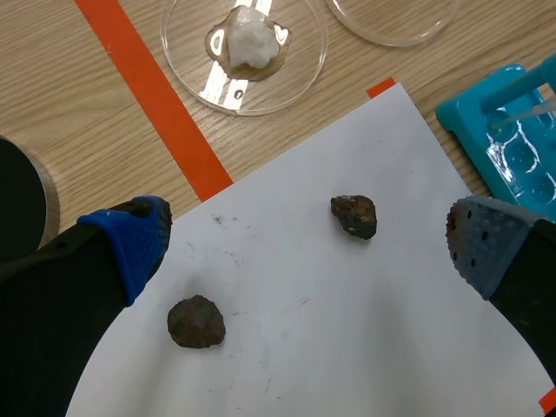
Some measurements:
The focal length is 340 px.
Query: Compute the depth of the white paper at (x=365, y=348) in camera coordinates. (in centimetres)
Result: 18.6 cm.
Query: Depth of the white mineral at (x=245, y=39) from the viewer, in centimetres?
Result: Approximately 18.1 cm.
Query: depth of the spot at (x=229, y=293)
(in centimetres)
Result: Around 18.0 cm.
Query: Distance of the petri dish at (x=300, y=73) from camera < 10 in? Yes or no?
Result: Yes
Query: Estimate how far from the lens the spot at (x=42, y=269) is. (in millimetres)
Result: 62 mm or so.
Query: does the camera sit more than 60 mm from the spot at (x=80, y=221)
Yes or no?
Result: Yes
